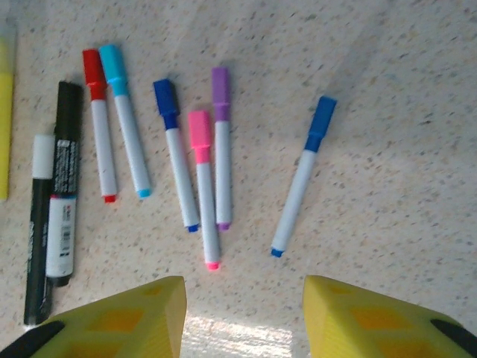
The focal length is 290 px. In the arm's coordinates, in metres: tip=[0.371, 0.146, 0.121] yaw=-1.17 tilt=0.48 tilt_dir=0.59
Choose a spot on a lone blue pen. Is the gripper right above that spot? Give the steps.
Lone blue pen: at (298, 187)
Spot straight below the gripper: (258, 234)
Error right in the image ~ 0.027 m
Error up in the image ~ 0.032 m
Image right, in the arm's axes = (cos(yaw), sin(yaw)) = (cos(-1.17), sin(-1.17)) = (0.390, -0.921)
Image up, in the arm's axes = (-sin(yaw), cos(yaw)) = (0.921, 0.390)
Move = error right * image right + error up * image up = 0.027 * (0.390, -0.921) + 0.032 * (0.921, 0.390) = (0.040, -0.012) m
New position = tip + move = (0.371, 0.146) + (0.040, -0.012) = (0.411, 0.134) m
Distance to move = sqrt(0.040**2 + (-0.012)**2) = 0.042 m
Lined up (within 0.02 m)? 0.042 >= 0.02, so no
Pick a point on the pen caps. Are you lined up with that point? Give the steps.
Pen caps: at (199, 127)
Spot straight below the gripper: (258, 234)
Error right in the image ~ -0.037 m
Error up in the image ~ 0.073 m
Image right, in the arm's axes = (cos(yaw), sin(yaw)) = (cos(-1.17), sin(-1.17)) = (0.390, -0.921)
Image up, in the arm's axes = (-sin(yaw), cos(yaw)) = (0.921, 0.390)
Move = error right * image right + error up * image up = -0.037 * (0.390, -0.921) + 0.073 * (0.921, 0.390) = (0.053, 0.063) m
New position = tip + move = (0.371, 0.146) + (0.053, 0.063) = (0.424, 0.209) m
Distance to move = sqrt(0.053**2 + 0.063**2) = 0.082 m
Lined up (within 0.02 m)? 0.082 >= 0.02, so no
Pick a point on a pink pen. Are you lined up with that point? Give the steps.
Pink pen: at (205, 194)
Spot straight below the gripper: (258, 234)
Error right in the image ~ -0.035 m
Error up in the image ~ 0.029 m
Image right, in the arm's axes = (cos(yaw), sin(yaw)) = (cos(-1.17), sin(-1.17)) = (0.390, -0.921)
Image up, in the arm's axes = (-sin(yaw), cos(yaw)) = (0.921, 0.390)
Move = error right * image right + error up * image up = -0.035 * (0.390, -0.921) + 0.029 * (0.921, 0.390) = (0.013, 0.044) m
New position = tip + move = (0.371, 0.146) + (0.013, 0.044) = (0.384, 0.190) m
Distance to move = sqrt(0.013**2 + 0.044**2) = 0.046 m
Lined up (within 0.02 m)? 0.046 >= 0.02, so no
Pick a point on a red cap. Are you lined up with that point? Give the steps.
Red cap: at (93, 74)
Spot straight below the gripper: (258, 234)
Error right in the image ~ -0.112 m
Error up in the image ~ 0.112 m
Image right, in the arm's axes = (cos(yaw), sin(yaw)) = (cos(-1.17), sin(-1.17)) = (0.390, -0.921)
Image up, in the arm's axes = (-sin(yaw), cos(yaw)) = (0.921, 0.390)
Move = error right * image right + error up * image up = -0.112 * (0.390, -0.921) + 0.112 * (0.921, 0.390) = (0.059, 0.147) m
New position = tip + move = (0.371, 0.146) + (0.059, 0.147) = (0.430, 0.293) m
Distance to move = sqrt(0.059**2 + 0.147**2) = 0.158 m
Lined up (within 0.02 m)? 0.158 >= 0.02, so no
